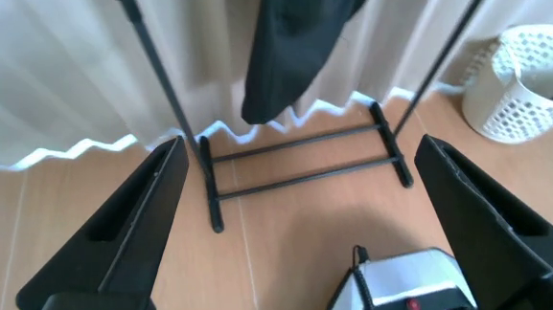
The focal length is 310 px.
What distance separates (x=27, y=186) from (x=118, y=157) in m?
0.375

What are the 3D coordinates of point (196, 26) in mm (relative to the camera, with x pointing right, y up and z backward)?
(-225, 365, -891)

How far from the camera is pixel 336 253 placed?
1126 millimetres

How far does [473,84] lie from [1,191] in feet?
6.622

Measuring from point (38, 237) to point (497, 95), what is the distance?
1827 millimetres

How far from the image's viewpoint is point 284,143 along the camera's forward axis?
4.381 ft

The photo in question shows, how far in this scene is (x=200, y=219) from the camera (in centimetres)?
119.5

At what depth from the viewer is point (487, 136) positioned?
1317 millimetres

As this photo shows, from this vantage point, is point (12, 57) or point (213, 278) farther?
point (213, 278)

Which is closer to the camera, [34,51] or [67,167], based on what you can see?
[34,51]

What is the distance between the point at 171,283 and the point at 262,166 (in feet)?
1.792

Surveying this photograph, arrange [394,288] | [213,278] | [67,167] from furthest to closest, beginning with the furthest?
[67,167], [213,278], [394,288]

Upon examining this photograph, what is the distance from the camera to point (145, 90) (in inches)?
42.92

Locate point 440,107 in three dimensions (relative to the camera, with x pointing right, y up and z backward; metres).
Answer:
(0.757, 0.220, -1.436)

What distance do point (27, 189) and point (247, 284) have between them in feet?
3.286

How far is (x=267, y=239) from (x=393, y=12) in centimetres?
88.8

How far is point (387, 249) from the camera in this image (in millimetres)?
1131

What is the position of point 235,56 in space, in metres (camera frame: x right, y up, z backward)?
(-0.132, 0.315, -1.010)

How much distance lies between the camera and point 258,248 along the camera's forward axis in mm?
1135

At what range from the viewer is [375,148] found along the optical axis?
1.328 m

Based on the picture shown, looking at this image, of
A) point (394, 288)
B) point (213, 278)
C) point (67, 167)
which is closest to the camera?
point (394, 288)

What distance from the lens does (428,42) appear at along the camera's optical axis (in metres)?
1.194

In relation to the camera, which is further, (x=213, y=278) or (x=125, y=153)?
(x=125, y=153)
